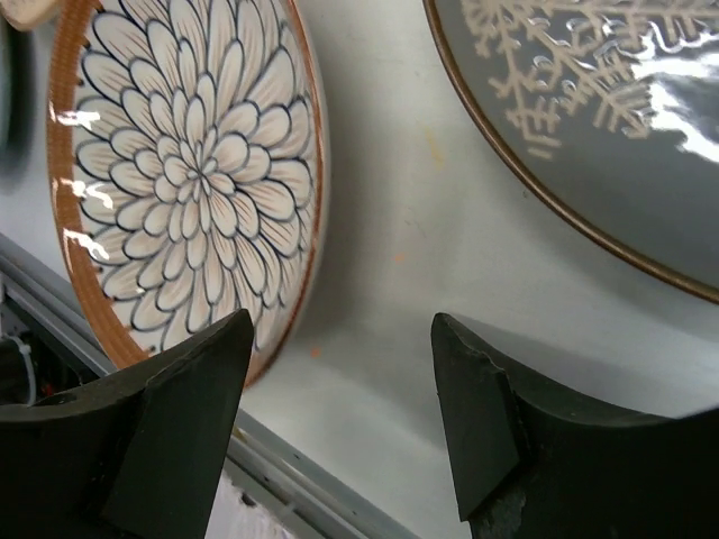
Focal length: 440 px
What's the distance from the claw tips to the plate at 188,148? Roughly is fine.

about 14cm

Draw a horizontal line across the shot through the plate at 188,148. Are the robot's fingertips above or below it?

below

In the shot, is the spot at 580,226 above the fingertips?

yes

